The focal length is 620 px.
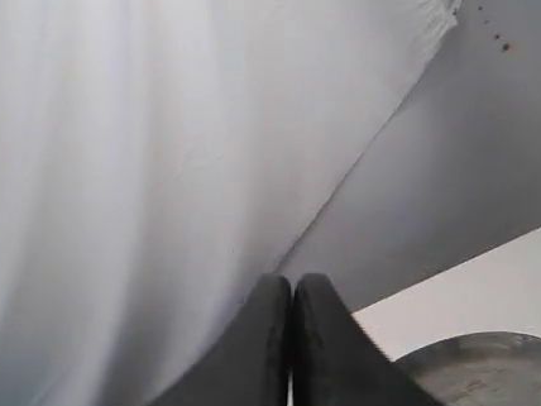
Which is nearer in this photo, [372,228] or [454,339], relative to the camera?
[454,339]

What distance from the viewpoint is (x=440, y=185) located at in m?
0.89

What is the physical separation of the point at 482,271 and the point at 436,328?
0.09 m

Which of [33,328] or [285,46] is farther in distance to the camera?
[33,328]

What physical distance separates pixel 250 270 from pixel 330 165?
0.21 metres

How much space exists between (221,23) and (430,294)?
1.487 ft

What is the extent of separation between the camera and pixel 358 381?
81 mm

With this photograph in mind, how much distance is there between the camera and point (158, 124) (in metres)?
0.91

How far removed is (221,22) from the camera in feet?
2.79

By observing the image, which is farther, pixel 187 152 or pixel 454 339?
pixel 187 152

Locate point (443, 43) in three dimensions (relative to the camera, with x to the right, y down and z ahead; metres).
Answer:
(0.231, -0.213, 0.824)

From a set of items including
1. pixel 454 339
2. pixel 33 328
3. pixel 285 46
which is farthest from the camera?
pixel 33 328

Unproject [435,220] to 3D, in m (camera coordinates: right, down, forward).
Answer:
(0.241, 0.026, 0.908)

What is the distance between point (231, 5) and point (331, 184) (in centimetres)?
28.7

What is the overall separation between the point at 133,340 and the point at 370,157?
1.597 feet

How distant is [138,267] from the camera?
0.98 m

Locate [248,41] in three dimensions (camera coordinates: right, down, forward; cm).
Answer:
(-3.1, -22.3, 85.2)

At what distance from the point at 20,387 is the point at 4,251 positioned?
0.25 metres

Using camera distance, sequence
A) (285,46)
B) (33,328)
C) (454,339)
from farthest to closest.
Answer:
1. (33,328)
2. (285,46)
3. (454,339)

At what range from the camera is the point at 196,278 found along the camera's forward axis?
3.206 ft

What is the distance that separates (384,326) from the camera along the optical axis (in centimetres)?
68.3

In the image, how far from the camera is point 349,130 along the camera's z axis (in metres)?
0.88

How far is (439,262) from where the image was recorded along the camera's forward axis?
931 millimetres
